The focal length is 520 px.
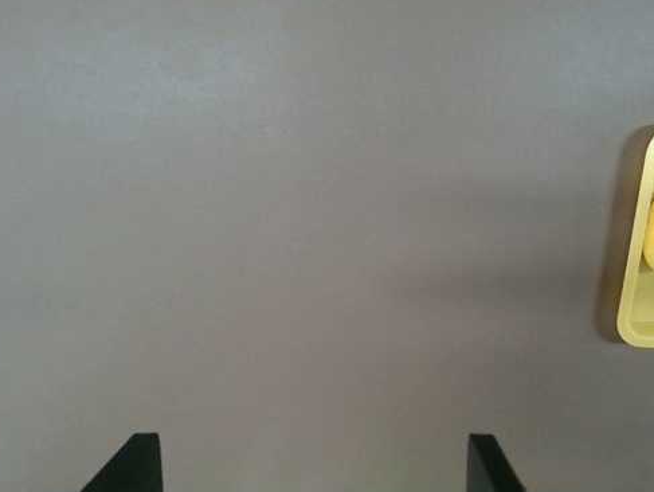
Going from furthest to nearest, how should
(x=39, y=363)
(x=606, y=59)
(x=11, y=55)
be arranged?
(x=39, y=363), (x=11, y=55), (x=606, y=59)

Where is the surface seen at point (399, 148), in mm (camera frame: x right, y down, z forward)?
(82, -110, 592)

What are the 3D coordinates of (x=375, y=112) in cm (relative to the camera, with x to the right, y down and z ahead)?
(5.4, -14.8, 58.5)

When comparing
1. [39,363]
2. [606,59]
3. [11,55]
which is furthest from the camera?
[39,363]

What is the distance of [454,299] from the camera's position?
0.624m

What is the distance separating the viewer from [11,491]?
72.5 centimetres

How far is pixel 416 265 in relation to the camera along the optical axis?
619 mm

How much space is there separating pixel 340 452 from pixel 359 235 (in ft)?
0.961

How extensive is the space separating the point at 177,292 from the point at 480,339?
37.7 centimetres

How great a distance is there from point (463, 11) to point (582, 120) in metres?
0.177

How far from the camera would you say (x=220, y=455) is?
0.690 metres

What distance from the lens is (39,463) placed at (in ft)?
2.337

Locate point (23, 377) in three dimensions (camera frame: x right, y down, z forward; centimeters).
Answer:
(-39.7, 17.2, 68.4)

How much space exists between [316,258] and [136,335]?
0.251 meters

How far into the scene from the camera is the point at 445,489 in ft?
2.233

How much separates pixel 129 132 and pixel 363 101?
0.268 metres

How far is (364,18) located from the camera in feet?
1.855

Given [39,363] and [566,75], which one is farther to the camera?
[39,363]

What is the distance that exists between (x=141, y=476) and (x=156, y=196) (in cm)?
52.1

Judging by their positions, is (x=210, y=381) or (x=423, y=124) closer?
(x=423, y=124)

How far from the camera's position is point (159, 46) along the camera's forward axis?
0.585 metres

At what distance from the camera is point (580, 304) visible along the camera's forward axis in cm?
61.5
